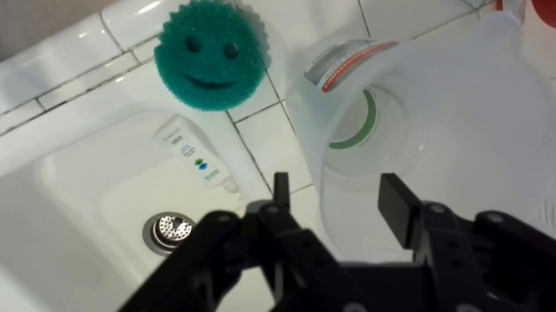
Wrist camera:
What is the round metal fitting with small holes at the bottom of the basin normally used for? Draining water and catching debris
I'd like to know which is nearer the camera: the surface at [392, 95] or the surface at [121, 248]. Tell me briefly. Closer: the surface at [392, 95]
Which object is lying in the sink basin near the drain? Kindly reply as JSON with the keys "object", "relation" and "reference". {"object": "white tube", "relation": "in", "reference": "sink basin"}
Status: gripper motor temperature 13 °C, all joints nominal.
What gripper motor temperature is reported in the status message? The reported gripper motor temperature is 13 °C.
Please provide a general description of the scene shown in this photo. The photo looks down on a white sink and a white tiled counter, with a dark gripper at the lower edge. A scalloped teal sponge with a smiling face and a large translucent plastic container rest on the counter. A white tube lies in the sink near a metal drain.
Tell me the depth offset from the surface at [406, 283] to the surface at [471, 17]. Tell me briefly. The surface at [471, 17] sits 23.8 cm further back.
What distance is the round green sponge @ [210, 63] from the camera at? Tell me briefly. Close to 28.4 cm.
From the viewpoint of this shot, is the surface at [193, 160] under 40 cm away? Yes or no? No.
